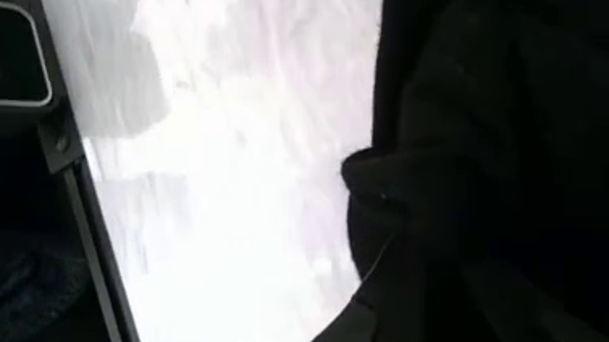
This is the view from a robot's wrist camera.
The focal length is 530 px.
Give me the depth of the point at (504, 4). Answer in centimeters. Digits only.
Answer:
12.4
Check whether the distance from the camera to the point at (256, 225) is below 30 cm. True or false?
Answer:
true
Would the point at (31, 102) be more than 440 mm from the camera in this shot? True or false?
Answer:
false
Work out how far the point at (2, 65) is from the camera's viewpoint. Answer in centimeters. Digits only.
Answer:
20.8
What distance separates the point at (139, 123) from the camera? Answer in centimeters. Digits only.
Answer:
20.5
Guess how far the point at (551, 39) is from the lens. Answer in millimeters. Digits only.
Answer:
118
